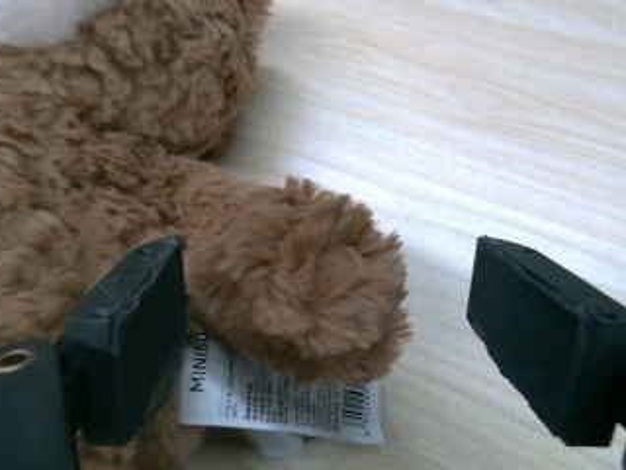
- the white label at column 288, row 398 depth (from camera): 5 in
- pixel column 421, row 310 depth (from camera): 7 in
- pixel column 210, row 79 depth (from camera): 6 in
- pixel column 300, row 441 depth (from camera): 6 in
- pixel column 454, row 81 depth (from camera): 8 in
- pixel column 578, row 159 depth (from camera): 7 in
